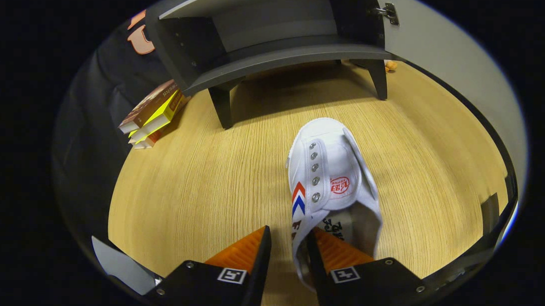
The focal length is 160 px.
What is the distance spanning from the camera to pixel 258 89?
0.385 m

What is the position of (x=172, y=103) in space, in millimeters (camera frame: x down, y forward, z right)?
(-168, 388, -292)

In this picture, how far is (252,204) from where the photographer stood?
0.193 m

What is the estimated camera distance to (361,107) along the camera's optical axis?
25.5cm

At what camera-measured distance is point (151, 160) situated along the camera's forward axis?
335 mm

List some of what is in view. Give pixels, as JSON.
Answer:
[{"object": "cabinet", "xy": [271, 37]}]

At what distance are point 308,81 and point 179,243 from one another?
45.4 cm

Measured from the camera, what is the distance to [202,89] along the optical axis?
21.2cm

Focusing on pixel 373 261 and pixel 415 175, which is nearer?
pixel 373 261

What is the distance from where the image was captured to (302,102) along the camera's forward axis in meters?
0.300

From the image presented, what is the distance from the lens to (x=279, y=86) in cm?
36.7

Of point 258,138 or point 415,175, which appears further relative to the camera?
point 258,138

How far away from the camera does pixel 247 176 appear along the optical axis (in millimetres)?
221

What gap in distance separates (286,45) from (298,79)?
126 mm

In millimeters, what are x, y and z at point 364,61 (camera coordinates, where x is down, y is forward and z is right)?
(-199, 219, 160)

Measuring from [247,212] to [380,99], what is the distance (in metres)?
0.328

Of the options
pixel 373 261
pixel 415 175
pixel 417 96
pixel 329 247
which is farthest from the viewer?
pixel 417 96

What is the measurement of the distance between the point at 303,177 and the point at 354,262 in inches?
3.53
